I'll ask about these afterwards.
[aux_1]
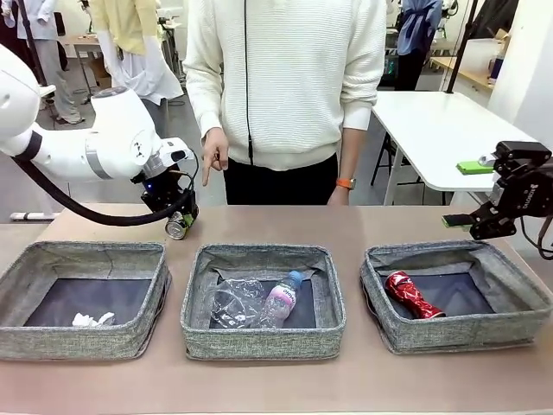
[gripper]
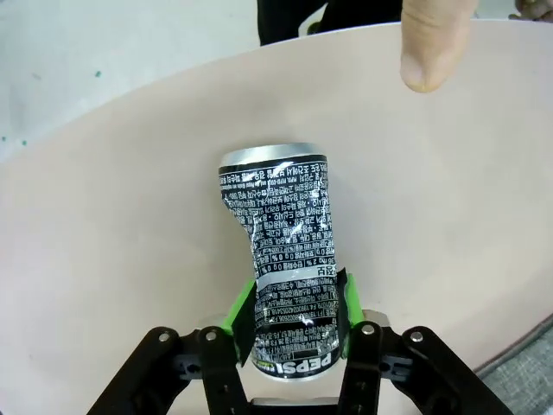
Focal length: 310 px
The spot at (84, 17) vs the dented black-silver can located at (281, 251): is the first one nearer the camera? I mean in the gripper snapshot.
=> no
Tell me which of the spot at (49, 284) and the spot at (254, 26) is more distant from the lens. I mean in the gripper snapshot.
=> The spot at (254, 26) sits farther back.
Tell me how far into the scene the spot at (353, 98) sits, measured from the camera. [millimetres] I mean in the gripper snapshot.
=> Somewhere near 169 mm.
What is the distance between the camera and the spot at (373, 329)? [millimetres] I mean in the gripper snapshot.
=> Roughly 105 mm.
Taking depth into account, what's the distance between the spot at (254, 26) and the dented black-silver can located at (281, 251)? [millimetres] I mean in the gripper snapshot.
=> Estimated: 1081 mm.
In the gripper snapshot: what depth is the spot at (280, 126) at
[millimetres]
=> 168 mm.
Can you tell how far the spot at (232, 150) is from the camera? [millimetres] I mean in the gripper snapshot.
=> That's 168 mm.
